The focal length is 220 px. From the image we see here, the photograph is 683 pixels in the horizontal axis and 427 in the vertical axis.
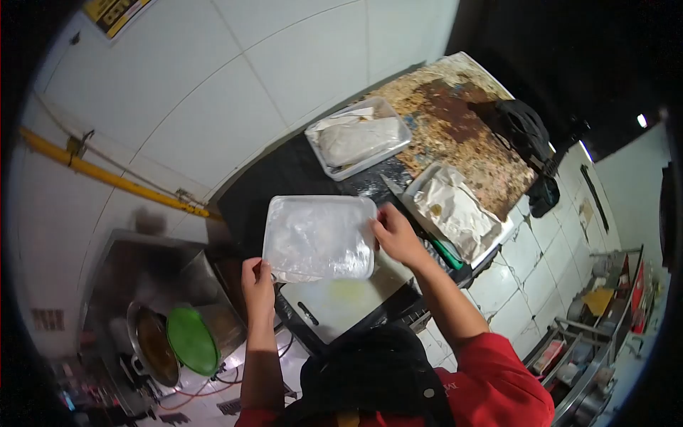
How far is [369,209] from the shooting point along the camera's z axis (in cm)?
44.3

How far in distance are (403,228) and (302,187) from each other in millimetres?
326

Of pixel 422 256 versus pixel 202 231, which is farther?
pixel 202 231

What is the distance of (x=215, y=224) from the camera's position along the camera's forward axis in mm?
1057

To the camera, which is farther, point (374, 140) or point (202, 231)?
point (202, 231)

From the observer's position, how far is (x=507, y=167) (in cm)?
54.4

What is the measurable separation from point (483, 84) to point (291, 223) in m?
0.865

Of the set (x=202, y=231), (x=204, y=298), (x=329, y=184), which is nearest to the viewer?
(x=329, y=184)

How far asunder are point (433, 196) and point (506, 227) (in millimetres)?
302

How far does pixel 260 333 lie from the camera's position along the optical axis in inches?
14.17

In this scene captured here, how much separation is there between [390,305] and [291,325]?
0.875ft

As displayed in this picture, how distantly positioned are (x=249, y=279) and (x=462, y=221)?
1.638 ft

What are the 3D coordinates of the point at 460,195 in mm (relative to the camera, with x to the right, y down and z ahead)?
(302, -58, 504)

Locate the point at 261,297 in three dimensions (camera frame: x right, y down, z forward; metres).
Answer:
(-0.161, 0.157, 0.391)

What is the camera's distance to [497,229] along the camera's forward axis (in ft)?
1.568

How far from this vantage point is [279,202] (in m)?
0.485

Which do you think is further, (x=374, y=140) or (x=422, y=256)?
(x=374, y=140)

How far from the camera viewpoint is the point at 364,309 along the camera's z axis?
516mm

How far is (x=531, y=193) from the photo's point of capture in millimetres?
1441

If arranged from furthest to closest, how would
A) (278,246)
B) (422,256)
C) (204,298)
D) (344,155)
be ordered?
(204,298)
(344,155)
(278,246)
(422,256)

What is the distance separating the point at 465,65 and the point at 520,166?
0.479m

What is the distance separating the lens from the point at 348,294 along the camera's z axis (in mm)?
530

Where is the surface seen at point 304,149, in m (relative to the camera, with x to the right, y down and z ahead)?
(-0.107, -0.191, 0.582)
